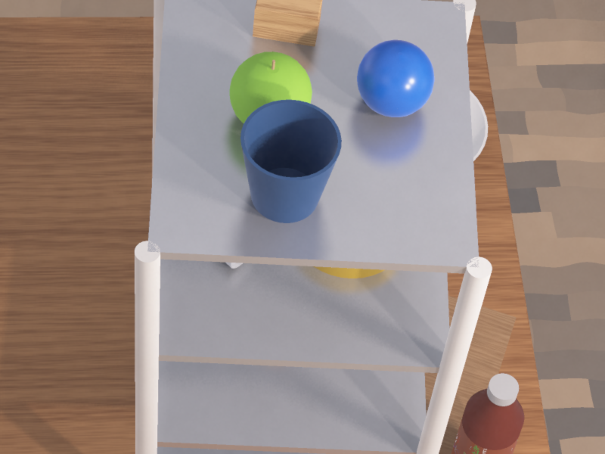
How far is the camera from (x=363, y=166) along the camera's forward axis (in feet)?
5.116

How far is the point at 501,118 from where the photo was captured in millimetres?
3036

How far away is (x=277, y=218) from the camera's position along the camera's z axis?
1514 mm

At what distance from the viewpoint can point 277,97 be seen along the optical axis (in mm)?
1523

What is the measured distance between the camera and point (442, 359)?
1.632m

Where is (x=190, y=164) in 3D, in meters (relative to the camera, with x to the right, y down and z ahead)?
(-0.094, -0.053, 1.547)

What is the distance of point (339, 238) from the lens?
4.972ft

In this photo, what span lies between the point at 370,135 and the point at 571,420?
1248 millimetres

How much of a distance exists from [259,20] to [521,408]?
1.682ft

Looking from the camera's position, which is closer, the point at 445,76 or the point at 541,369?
the point at 445,76

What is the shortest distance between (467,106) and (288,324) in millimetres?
256

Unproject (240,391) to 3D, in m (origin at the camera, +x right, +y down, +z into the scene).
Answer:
(-0.061, 0.163, 1.806)

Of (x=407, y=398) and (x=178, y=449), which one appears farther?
(x=178, y=449)

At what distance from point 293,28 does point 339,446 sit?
1.396 ft

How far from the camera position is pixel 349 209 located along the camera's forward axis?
1.533 meters

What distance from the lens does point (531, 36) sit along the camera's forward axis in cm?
314.3

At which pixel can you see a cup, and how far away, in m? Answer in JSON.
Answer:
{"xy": [289, 153], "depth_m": 1.535}

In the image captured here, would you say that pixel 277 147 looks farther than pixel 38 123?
No

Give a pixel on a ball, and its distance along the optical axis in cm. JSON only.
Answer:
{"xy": [395, 78], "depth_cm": 154.1}
